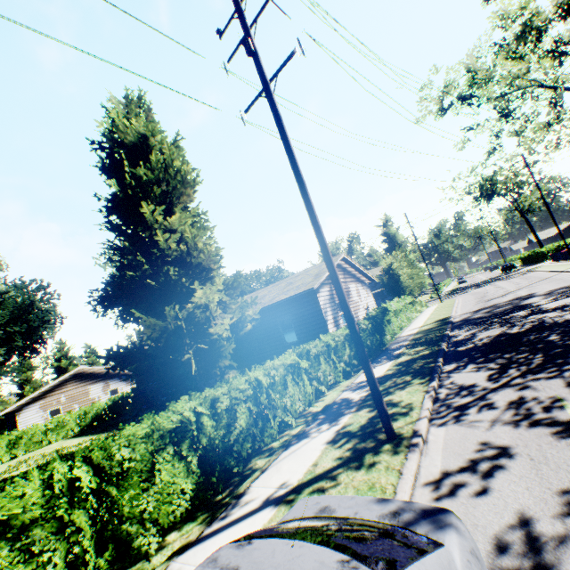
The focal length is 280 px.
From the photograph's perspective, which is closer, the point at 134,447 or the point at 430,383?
the point at 134,447

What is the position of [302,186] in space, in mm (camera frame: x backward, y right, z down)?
(-6703, 408, -2315)

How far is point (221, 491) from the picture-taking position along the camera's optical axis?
6.29 meters

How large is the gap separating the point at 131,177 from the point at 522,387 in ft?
67.0

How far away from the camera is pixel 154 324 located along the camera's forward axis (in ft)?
43.8

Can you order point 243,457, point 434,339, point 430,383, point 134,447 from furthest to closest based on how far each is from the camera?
point 434,339
point 430,383
point 243,457
point 134,447

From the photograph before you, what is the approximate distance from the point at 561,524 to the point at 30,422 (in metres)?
35.5

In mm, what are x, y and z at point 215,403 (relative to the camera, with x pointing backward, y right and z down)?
(-6730, -1651, 2787)

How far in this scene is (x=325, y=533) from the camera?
204 centimetres

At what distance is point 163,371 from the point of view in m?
15.6

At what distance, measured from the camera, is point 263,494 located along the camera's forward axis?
5.41 meters

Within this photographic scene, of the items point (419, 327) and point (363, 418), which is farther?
point (419, 327)

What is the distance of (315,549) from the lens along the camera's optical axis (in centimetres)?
178

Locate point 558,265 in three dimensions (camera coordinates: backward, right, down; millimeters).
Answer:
(-32219, 30960, -2165)

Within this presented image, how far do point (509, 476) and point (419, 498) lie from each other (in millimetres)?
1283

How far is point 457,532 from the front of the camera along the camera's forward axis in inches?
83.4

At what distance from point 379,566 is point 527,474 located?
12.5ft

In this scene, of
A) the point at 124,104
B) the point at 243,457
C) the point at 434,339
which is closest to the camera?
the point at 243,457

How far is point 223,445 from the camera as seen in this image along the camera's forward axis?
653 centimetres

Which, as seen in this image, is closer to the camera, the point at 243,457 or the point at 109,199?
the point at 243,457

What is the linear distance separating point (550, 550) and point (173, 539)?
18.1ft

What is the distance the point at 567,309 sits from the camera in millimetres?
12062

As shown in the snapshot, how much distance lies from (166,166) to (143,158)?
2630mm
